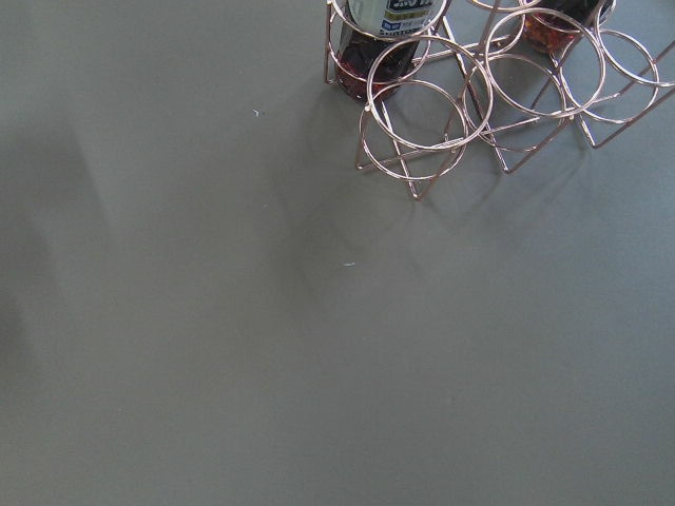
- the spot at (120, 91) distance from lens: 44.3 centimeters
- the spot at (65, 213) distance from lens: 41.8 centimeters
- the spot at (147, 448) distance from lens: 38.5 centimeters
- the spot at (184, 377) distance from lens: 39.7 centimeters
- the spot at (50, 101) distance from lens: 43.8 centimeters
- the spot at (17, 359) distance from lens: 39.3 centimeters
